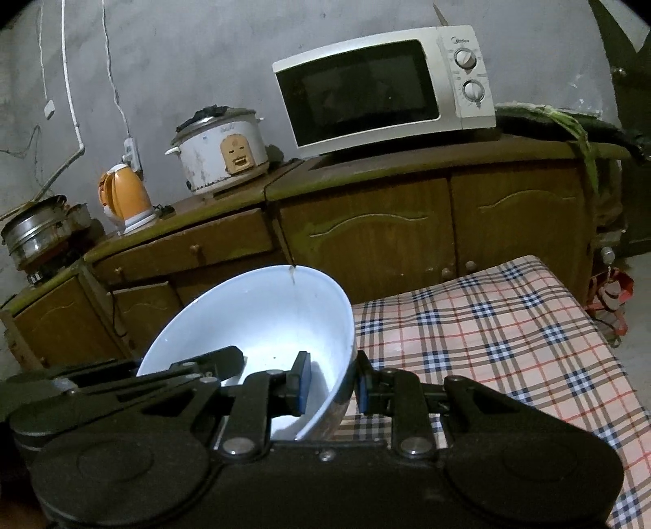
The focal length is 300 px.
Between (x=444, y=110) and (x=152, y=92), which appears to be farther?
(x=152, y=92)

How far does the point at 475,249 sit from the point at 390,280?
20.8 cm

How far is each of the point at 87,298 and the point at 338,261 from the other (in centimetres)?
92.7

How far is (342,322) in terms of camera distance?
0.432 ft

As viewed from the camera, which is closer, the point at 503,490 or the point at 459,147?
the point at 503,490

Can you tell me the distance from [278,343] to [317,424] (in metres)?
0.088

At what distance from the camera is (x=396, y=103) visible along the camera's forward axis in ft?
1.809

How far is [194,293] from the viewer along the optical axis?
32.20 inches

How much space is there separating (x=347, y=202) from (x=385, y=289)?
0.726 feet

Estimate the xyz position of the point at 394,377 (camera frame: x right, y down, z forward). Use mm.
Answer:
(21, 30, 92)

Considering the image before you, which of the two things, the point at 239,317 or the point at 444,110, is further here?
the point at 444,110

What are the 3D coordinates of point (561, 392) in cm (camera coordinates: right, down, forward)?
(30.8, 14.3, 29.0)

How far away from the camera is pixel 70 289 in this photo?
0.805 m

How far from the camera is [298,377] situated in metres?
0.100

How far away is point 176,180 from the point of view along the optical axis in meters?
1.152

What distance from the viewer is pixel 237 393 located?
0.272 ft

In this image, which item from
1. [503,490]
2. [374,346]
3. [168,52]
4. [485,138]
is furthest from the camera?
[168,52]

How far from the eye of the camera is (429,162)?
1.755 feet

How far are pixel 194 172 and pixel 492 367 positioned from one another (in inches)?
34.06

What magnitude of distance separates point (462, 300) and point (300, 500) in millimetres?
542

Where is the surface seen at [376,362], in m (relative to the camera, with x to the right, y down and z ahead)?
(0.077, 0.123, 0.455)

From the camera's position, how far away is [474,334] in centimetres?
44.3

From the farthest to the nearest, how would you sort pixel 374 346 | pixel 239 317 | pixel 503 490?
1. pixel 374 346
2. pixel 239 317
3. pixel 503 490
